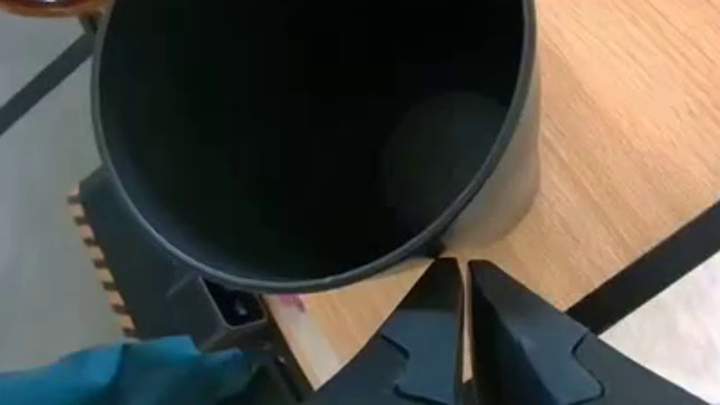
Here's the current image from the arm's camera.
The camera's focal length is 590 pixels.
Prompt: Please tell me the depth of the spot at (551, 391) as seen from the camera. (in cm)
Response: 6.3 centimetres

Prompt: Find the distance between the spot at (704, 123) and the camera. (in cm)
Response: 18.2 centimetres

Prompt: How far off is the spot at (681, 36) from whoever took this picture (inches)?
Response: 7.4 inches

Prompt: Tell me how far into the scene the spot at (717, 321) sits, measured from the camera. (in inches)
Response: 11.8 inches

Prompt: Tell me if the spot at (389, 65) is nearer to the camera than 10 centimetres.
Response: no

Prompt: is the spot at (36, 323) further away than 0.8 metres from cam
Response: yes

